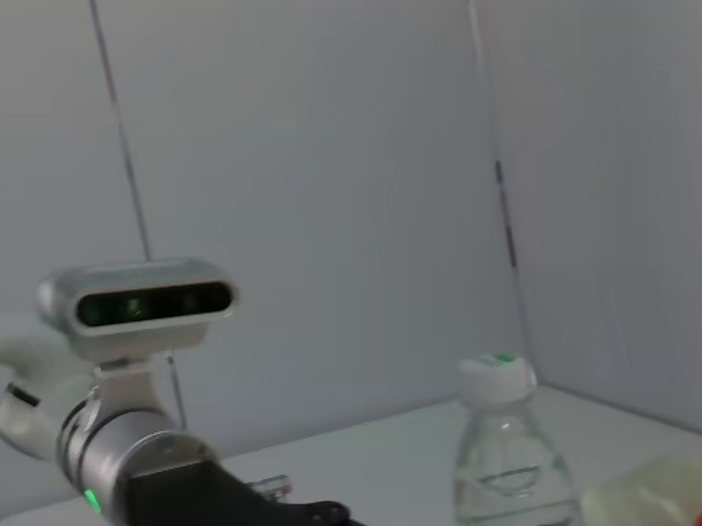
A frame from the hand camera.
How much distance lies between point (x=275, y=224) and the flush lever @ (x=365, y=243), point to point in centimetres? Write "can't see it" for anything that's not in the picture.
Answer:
can't see it
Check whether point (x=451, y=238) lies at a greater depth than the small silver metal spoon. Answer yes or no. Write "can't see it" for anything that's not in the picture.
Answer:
can't see it
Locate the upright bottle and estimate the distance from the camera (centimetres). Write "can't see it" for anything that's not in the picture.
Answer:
(x=518, y=513), 41.0 cm
